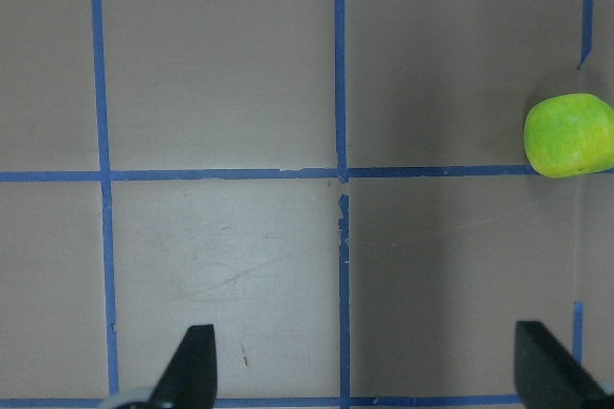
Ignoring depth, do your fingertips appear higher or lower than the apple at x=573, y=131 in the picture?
Lower.
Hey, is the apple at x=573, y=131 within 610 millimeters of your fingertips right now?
Yes.
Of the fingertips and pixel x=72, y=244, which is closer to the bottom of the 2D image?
The fingertips.
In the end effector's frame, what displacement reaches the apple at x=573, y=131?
Right: 201 millimeters / up: 49 millimeters / forward: 273 millimeters.
